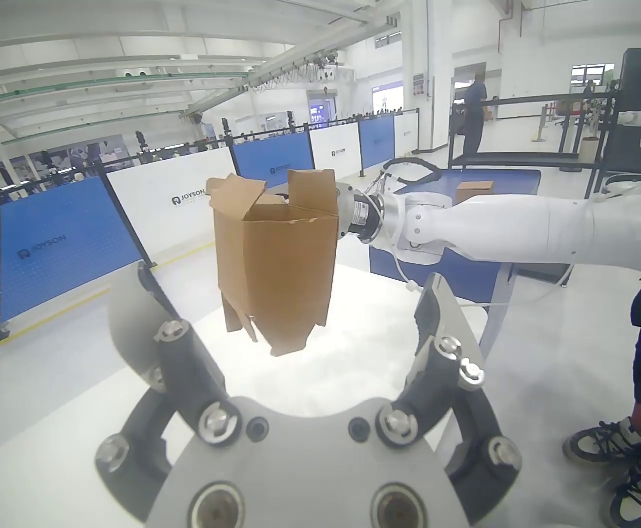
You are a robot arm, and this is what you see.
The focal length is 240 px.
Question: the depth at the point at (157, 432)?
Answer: 7 centimeters.

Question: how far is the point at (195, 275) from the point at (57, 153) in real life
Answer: 399 centimeters.

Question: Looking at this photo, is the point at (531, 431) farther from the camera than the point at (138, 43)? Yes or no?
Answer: No.

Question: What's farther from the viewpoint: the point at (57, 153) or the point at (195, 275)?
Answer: The point at (57, 153).

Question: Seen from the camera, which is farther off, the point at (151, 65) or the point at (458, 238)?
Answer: The point at (151, 65).

